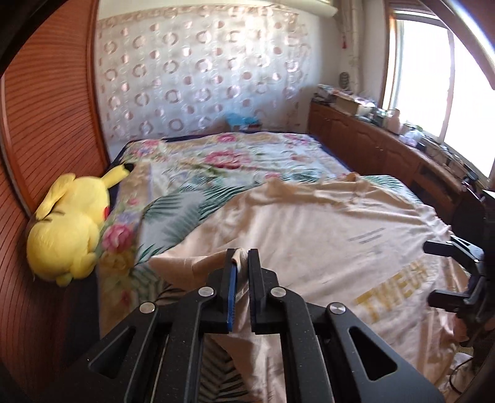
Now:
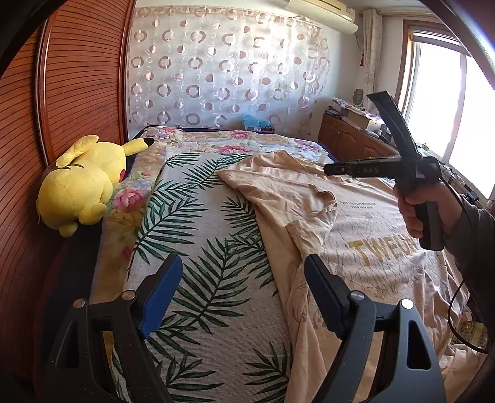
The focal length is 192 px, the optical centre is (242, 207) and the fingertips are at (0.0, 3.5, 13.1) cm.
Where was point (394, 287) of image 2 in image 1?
[401, 337]
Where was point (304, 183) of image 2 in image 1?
[304, 221]
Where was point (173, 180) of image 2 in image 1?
[154, 244]
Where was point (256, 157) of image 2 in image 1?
[247, 195]
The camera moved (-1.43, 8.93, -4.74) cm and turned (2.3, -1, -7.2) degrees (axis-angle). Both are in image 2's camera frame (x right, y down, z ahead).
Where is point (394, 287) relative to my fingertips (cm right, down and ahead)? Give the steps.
Same point in image 1: (401, 337)
Lens distortion: too large to triangulate
Depth ≈ 16.8 cm
Right of the camera ≈ 19.2 cm
Down from the camera ≈ 10.1 cm
Offset = (right, down, depth) − fingertips = (19.2, 10.1, 16.8) − (0.0, 3.5, 13.1) = (19.2, 6.6, 3.7) cm
Is that point where the fingertips would close? no
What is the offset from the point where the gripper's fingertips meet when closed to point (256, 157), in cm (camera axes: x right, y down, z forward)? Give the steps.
Same point in image 1: (247, 195)
Lens distortion: small
With the camera's turn undone = (247, 195) rotated by (-2.3, 1, 7.2) degrees = (251, 204)
Shift in y = 204 − 157 = 47 px
Pixels from centre = 204 − 207 = -3 px
Depth = (focal length × move down − pixels from centre × move ahead) ÷ shift = (192 × 8.93 − (-3) × (-4.74)) ÷ 47 = (1714.56 − 14.22) ÷ 47 = 1700.34 ÷ 47 = 36.2 cm
Right of the camera ≈ 2.6 cm
Down from the camera ≈ -9.6 cm
Offset = (right, down, depth) − fingertips = (2.6, -9.6, 36.2) − (0.0, 3.5, 13.1) = (2.6, -13.1, 23.1) cm
Is that point where the fingertips would close? no
